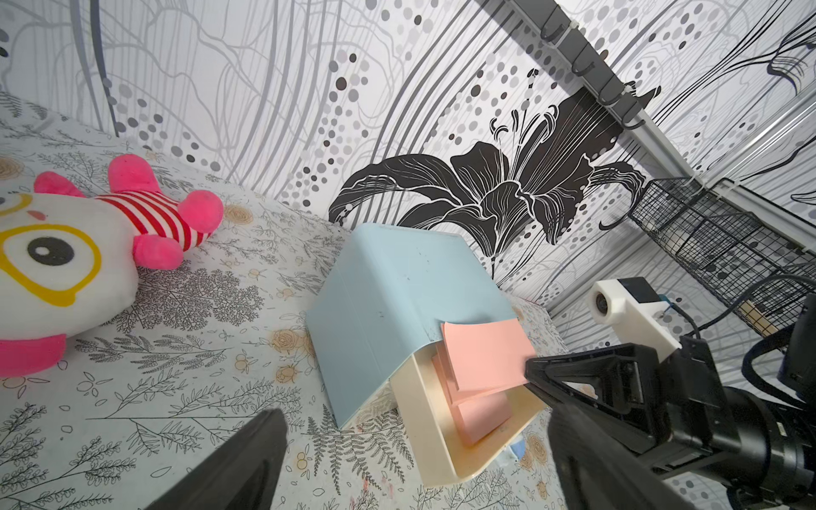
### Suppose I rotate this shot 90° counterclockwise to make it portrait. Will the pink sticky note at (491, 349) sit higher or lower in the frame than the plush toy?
higher

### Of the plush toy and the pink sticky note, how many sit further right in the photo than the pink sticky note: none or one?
none

